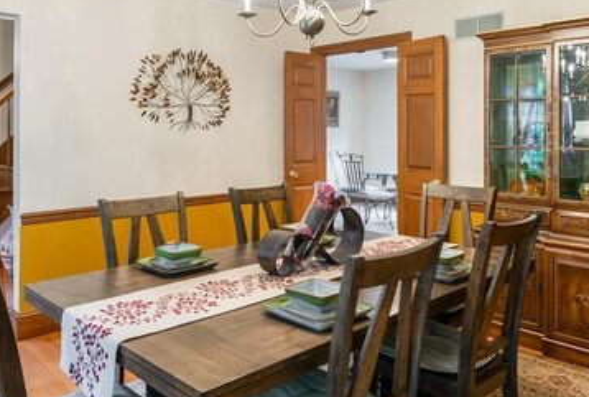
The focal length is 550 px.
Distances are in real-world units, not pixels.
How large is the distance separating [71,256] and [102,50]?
1.47 meters

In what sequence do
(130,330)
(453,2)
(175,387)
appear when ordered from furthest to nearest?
1. (453,2)
2. (130,330)
3. (175,387)

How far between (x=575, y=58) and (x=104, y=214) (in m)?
2.89

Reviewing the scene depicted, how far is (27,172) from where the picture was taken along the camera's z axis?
3518mm

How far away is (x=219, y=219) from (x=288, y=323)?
9.73 feet

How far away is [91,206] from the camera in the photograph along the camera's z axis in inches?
152

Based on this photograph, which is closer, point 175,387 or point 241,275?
point 175,387

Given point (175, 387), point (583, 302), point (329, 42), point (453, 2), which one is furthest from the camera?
point (329, 42)

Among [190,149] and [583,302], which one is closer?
[583,302]

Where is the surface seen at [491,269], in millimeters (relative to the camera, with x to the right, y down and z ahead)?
(788, 275, 2317)

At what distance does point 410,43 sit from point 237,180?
72.2 inches

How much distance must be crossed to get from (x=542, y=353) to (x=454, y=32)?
2296mm

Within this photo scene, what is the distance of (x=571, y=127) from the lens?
3477 millimetres

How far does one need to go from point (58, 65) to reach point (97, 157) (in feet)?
2.29

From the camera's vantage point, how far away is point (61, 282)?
2155mm

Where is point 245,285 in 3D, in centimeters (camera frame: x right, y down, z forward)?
(-19, 33, 216)

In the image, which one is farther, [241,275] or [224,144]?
[224,144]

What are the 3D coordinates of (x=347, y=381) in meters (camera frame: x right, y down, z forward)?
(0.14, 0.48, 1.54)

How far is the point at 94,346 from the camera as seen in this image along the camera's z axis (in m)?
1.65

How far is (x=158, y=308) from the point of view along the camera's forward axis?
6.13 ft

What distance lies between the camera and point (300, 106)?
5069mm

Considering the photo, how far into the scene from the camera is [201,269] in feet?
7.75

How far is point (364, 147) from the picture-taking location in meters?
9.88
